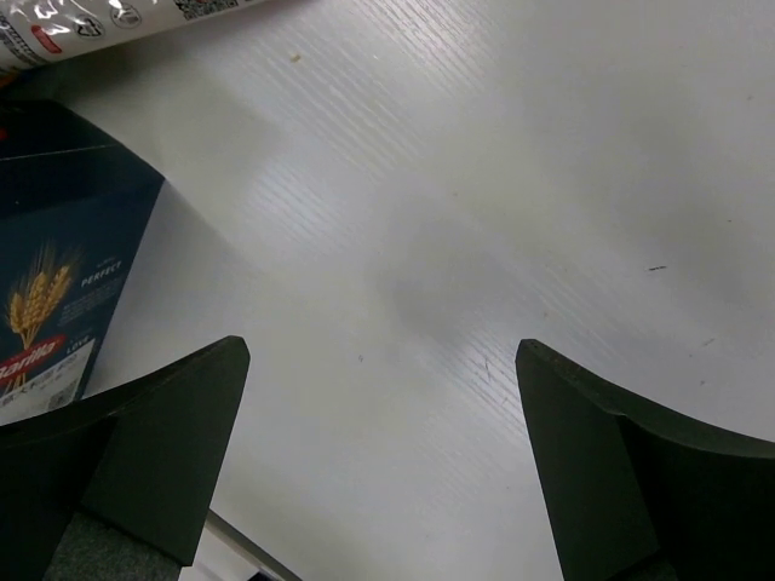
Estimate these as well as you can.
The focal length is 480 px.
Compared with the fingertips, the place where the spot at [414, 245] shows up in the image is higher.
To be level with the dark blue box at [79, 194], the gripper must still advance 84 mm.
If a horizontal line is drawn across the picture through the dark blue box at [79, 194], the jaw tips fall below it.
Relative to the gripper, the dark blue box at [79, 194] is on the left.
